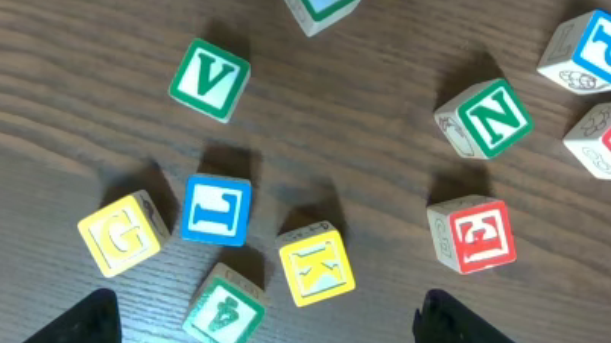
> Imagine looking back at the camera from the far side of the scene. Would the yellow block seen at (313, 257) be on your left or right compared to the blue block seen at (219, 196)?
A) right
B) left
B)
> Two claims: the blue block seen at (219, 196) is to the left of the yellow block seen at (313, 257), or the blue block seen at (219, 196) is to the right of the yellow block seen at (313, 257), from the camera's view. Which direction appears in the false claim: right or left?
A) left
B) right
B)
